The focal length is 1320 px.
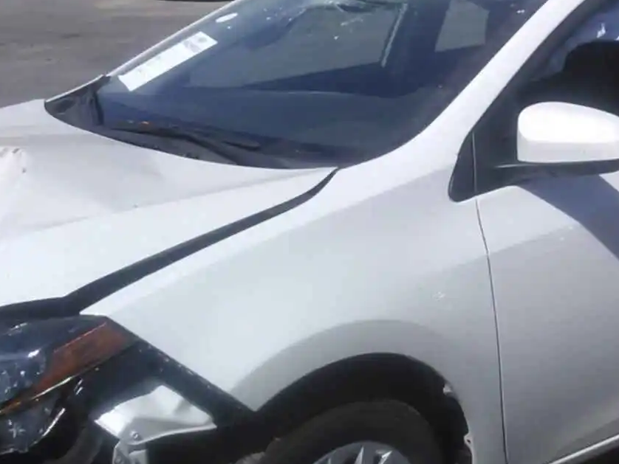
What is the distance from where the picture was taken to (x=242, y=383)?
2.78 metres

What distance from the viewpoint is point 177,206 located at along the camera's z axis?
3.09 m

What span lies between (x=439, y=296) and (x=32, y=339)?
3.09ft

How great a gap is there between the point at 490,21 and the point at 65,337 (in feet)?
5.05

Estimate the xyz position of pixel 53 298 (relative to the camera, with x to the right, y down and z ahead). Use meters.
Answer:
(-0.54, 0.14, 2.84)

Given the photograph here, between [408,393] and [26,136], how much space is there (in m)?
1.46

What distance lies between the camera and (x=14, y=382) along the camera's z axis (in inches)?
107

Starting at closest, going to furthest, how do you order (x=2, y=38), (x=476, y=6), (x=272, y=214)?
(x=272, y=214), (x=476, y=6), (x=2, y=38)

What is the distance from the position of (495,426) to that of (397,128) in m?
0.80

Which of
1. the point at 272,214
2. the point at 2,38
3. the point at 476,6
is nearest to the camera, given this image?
the point at 272,214

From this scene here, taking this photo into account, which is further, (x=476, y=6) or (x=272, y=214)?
(x=476, y=6)

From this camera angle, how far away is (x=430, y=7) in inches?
154

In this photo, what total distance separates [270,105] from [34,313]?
3.92 ft

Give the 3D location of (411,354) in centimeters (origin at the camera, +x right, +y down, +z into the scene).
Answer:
(24, 28, 304)

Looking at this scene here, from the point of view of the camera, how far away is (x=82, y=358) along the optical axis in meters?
2.74

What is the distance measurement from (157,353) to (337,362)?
0.41m

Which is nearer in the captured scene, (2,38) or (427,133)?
(427,133)

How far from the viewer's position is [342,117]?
3575 millimetres

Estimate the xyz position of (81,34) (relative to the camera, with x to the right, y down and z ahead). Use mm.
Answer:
(-3129, -2725, 18441)

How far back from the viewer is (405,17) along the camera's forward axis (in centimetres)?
395

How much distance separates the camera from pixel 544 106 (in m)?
3.23

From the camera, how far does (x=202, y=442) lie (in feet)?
9.18

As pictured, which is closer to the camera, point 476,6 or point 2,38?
point 476,6
